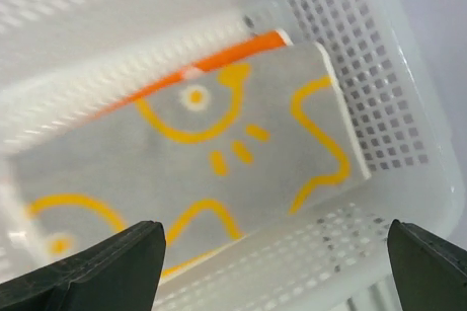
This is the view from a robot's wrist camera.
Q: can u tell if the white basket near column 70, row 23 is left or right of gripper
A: left
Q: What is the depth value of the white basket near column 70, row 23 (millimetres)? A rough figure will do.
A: 285
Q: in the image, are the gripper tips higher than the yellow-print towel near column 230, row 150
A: no
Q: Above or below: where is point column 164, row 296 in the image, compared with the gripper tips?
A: below
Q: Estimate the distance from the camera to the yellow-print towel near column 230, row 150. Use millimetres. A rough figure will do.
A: 300
